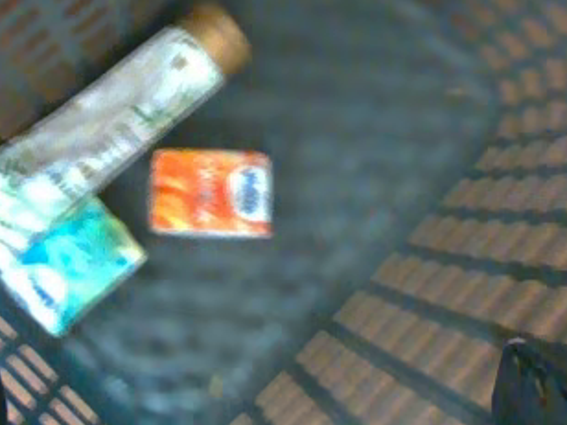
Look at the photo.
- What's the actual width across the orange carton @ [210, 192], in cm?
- Approx. 8 cm
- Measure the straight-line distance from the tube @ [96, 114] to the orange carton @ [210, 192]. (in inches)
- Approx. 3 in
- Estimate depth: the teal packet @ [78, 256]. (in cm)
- Approx. 36 cm
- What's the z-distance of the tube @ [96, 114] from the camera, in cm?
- Approx. 37 cm
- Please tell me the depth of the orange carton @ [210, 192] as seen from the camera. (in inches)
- Approx. 16 in
